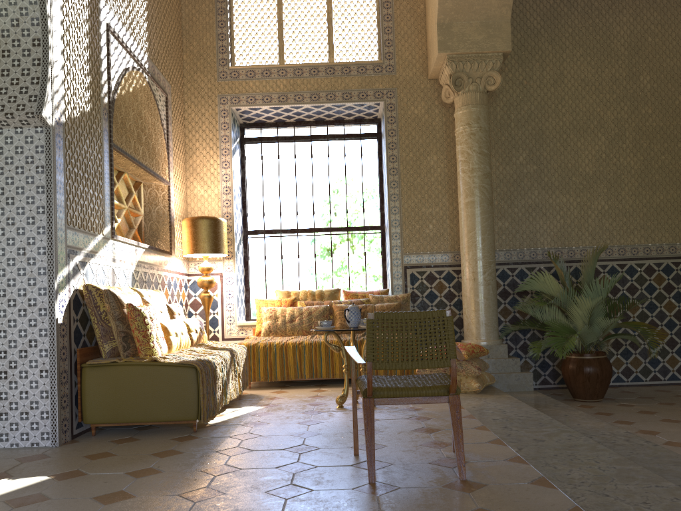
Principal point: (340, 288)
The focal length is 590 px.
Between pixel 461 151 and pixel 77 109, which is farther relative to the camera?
pixel 461 151

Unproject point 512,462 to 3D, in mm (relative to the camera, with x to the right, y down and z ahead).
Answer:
(1330, 1348, 4556)

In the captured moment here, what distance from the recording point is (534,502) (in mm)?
3655

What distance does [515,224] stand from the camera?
10.7 metres

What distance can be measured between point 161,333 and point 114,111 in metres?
2.98

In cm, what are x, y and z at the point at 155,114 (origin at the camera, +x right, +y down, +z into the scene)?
(-284, -266, 904)

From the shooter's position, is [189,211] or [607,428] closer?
[607,428]

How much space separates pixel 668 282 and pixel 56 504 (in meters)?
10.4

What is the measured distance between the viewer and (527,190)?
10703 mm

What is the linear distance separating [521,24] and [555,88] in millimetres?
1337

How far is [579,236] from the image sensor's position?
1067cm

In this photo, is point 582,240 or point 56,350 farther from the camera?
point 582,240

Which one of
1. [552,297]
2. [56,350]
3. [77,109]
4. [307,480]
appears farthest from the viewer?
[552,297]

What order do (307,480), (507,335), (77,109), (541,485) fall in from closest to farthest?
(541,485) → (307,480) → (77,109) → (507,335)

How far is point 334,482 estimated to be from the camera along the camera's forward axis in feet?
13.8

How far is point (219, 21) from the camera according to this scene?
10841 millimetres

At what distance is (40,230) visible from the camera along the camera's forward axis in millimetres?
5709

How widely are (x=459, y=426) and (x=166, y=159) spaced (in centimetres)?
713

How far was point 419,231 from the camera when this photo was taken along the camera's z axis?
10.7 meters

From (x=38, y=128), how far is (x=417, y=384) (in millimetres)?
4390

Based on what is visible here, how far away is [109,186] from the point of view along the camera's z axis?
282 inches

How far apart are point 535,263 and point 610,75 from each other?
12.2ft

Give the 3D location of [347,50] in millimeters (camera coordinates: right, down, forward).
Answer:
(132, -4472, 11093)
